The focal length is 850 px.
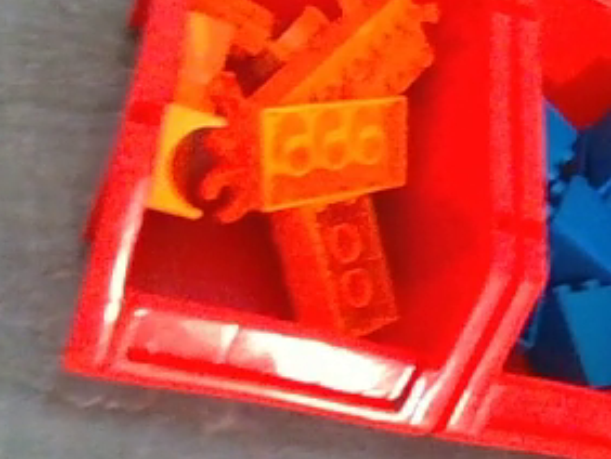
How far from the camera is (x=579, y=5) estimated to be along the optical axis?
332 millimetres

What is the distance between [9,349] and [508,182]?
0.164 m

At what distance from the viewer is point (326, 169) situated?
28.6 centimetres

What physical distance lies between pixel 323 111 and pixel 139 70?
0.071 metres

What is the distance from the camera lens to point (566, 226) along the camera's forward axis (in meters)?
0.334

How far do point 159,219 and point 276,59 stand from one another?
7.8cm

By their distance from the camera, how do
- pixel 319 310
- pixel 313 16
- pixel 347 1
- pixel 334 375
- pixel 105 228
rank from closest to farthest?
1. pixel 105 228
2. pixel 334 375
3. pixel 319 310
4. pixel 347 1
5. pixel 313 16

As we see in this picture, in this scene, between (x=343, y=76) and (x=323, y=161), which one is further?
(x=343, y=76)

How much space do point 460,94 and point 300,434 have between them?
133 millimetres

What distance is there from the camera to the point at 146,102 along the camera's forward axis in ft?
0.759

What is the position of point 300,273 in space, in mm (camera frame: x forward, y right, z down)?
(287, -1, 15)

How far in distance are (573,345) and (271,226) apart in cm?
12.2

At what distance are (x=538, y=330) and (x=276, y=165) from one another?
0.127 metres

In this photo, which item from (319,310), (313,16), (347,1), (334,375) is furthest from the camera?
(313,16)

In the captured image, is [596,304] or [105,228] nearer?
[105,228]

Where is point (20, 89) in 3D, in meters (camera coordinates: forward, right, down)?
(0.307, -0.096, -0.047)

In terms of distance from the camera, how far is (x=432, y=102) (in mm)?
321

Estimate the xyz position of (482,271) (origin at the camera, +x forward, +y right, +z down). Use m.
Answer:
(0.260, 0.055, 0.013)

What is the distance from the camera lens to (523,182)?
272 millimetres

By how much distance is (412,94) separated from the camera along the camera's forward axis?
0.336 metres

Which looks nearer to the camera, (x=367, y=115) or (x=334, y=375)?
(x=334, y=375)

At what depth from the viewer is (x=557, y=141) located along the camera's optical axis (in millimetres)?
352

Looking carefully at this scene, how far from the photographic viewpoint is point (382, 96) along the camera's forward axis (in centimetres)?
31.7
